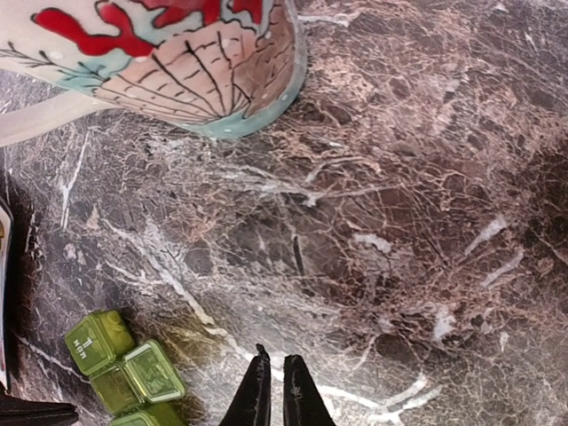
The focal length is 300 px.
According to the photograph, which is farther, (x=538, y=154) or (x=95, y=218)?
(x=95, y=218)

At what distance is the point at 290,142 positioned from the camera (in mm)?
131

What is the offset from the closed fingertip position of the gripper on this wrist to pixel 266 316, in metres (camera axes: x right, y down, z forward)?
(-0.004, -0.006, 0.037)

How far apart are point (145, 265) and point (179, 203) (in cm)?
4.0

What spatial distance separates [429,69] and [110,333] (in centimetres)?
20.5

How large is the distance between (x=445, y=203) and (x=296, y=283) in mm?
71

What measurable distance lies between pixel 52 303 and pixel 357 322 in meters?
0.22

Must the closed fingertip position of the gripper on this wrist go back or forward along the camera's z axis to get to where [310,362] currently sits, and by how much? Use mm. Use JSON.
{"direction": "forward", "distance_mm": 30}

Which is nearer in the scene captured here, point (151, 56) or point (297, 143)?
point (151, 56)

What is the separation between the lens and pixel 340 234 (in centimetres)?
12.2

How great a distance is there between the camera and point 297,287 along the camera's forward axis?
0.416 feet

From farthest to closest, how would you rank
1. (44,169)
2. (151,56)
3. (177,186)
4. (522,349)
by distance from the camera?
(44,169), (177,186), (522,349), (151,56)

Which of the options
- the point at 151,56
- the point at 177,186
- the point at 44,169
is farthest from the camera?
the point at 44,169

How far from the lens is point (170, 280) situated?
0.15 metres

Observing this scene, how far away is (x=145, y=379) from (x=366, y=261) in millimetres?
120

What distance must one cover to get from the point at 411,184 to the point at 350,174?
26 mm

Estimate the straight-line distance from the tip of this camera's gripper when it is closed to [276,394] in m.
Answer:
0.05

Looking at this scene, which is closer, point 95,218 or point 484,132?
point 484,132

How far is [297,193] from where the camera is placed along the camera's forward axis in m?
0.13

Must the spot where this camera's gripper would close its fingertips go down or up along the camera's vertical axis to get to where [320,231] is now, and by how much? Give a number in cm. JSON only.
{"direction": "up", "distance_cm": 4.5}

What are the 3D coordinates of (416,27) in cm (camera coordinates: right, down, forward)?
(6.6, -8.8, 11.4)

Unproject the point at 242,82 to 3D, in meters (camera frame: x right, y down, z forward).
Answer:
(-0.011, -0.043, 0.092)

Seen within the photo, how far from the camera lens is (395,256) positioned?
0.377 feet

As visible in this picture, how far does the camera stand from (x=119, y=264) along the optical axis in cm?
16.0

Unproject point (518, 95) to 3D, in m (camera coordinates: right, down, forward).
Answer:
(0.108, -0.053, 0.099)

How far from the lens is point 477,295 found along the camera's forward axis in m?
0.10

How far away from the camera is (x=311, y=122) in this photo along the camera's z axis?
12.9cm
